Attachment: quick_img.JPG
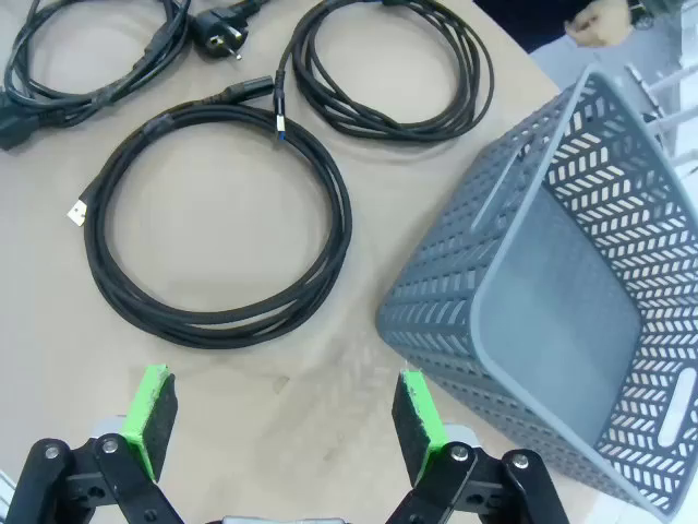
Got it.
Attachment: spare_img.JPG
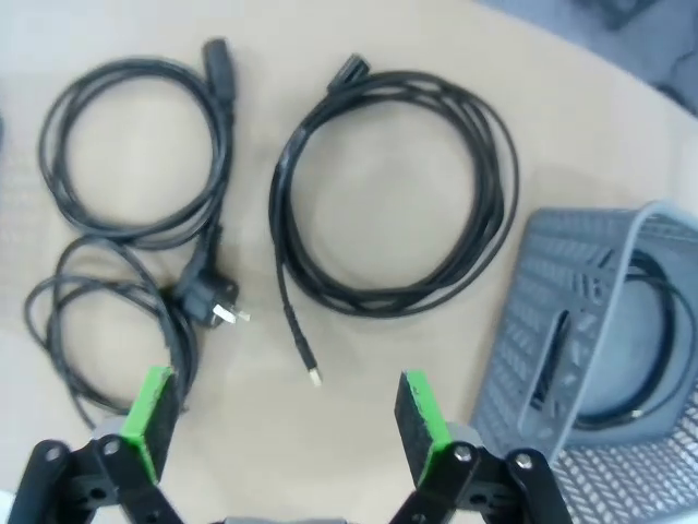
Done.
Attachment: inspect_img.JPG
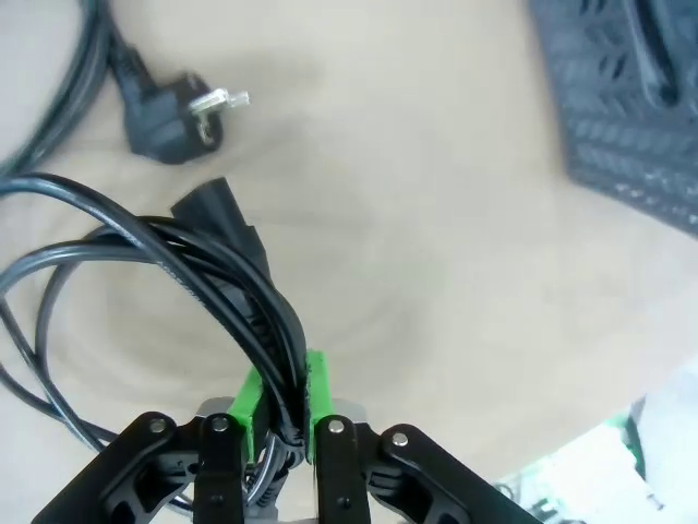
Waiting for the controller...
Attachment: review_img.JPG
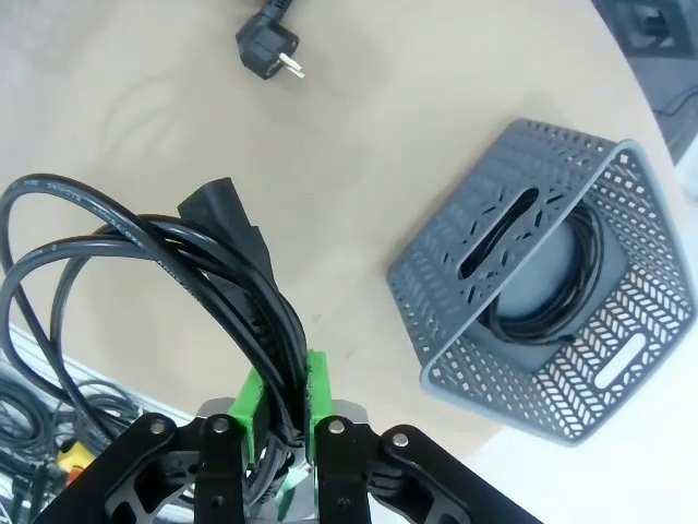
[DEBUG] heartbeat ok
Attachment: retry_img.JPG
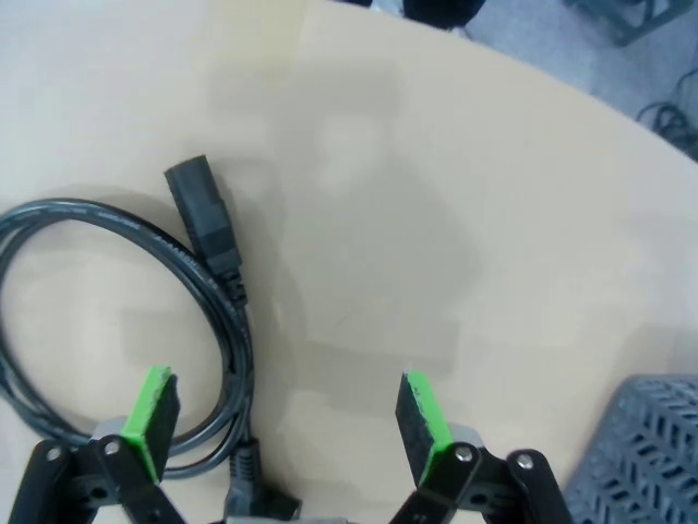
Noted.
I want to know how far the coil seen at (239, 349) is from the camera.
14.8 cm

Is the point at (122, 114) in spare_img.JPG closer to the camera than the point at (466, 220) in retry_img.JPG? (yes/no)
no

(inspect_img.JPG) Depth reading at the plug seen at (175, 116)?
13.4 cm

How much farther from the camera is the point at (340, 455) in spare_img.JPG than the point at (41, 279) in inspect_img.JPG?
13.5 cm

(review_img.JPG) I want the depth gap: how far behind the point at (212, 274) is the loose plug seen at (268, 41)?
9.7 cm

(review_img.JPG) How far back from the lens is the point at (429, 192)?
32.9 cm

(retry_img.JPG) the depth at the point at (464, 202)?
16.4 cm

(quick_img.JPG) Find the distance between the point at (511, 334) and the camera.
30.2 cm

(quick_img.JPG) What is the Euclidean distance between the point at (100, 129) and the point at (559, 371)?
41.7 cm

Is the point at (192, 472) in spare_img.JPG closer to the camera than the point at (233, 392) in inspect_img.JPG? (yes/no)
no

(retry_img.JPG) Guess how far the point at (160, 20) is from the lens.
13.3 cm

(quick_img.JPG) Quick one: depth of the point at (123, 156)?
21.4 cm

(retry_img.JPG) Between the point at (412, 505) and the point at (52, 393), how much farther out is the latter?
9.0 cm

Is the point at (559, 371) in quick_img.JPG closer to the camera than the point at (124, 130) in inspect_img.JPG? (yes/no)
no

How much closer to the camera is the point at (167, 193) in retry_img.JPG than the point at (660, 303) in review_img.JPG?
22.5 cm

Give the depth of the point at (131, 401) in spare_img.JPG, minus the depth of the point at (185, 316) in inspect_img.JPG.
9.3 cm

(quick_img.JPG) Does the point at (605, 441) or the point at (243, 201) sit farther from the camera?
the point at (605, 441)

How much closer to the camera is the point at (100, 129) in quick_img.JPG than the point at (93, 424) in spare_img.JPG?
4.8 cm

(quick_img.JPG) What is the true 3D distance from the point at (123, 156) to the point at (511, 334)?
31.1 cm

